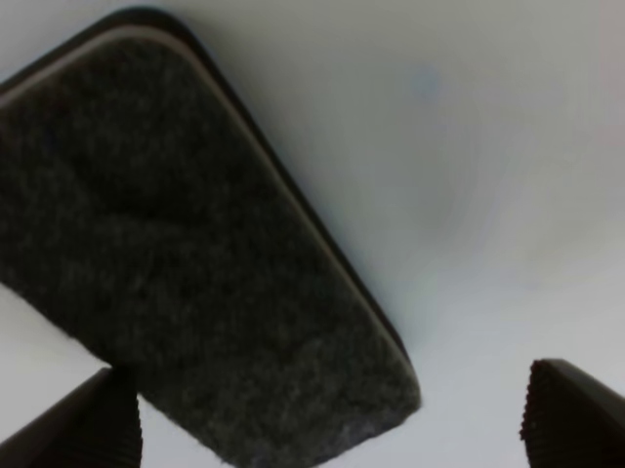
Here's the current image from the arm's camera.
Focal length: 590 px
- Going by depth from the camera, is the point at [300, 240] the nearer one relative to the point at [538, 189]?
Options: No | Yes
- Yes
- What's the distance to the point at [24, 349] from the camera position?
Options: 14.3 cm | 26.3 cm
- 14.3 cm
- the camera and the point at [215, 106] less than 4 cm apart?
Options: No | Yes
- No
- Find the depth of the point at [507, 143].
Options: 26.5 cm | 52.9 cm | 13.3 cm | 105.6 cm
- 13.3 cm
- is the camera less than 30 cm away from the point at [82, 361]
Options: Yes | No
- Yes
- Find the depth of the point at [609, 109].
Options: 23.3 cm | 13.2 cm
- 13.2 cm
